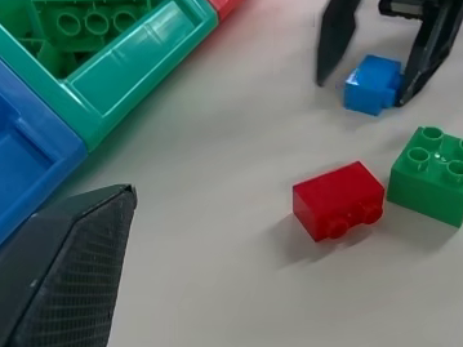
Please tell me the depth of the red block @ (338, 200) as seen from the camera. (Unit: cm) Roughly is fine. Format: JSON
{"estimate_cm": 20}
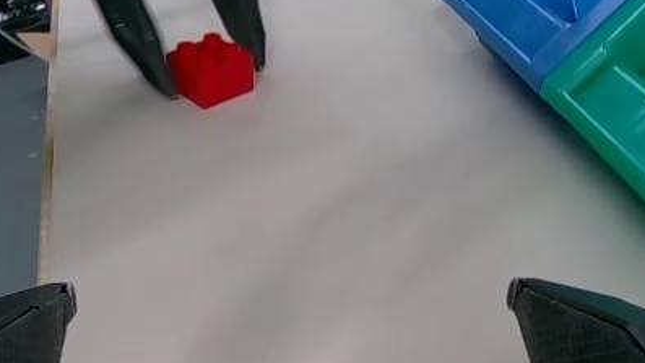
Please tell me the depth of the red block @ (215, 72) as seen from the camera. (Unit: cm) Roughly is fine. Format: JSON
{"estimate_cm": 31}
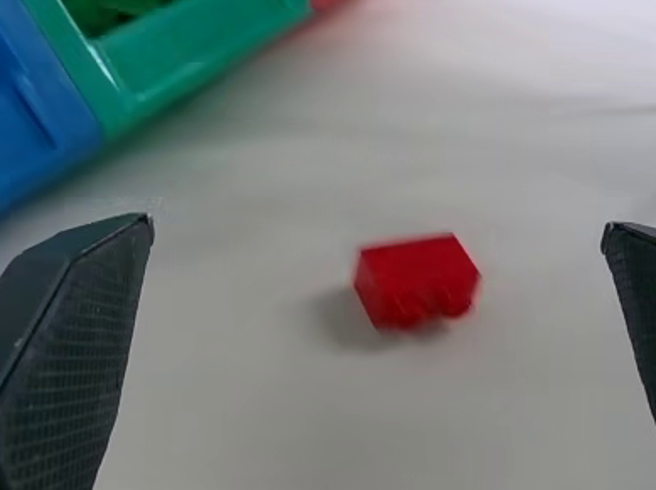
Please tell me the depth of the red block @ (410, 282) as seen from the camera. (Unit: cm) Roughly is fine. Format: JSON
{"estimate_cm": 19}
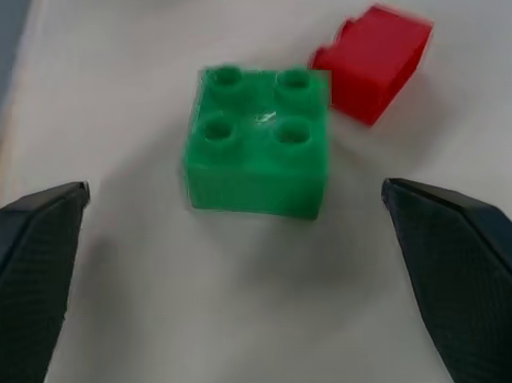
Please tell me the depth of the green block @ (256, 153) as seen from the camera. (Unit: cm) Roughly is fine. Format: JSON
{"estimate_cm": 10}
